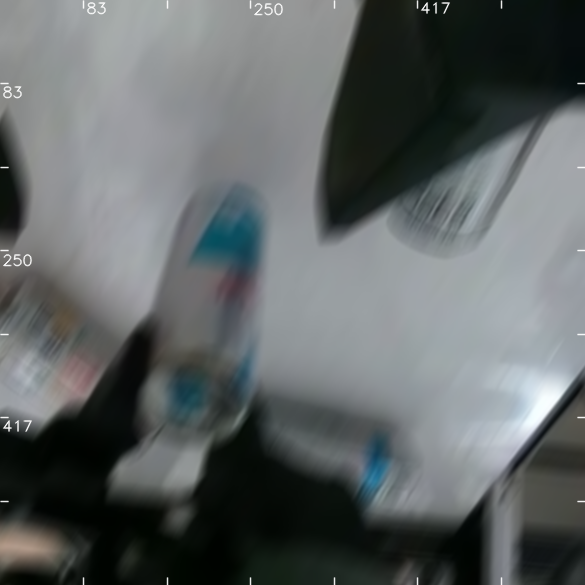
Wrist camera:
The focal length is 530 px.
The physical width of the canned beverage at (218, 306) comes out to 49 mm.
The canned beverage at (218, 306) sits 237 mm from the camera.
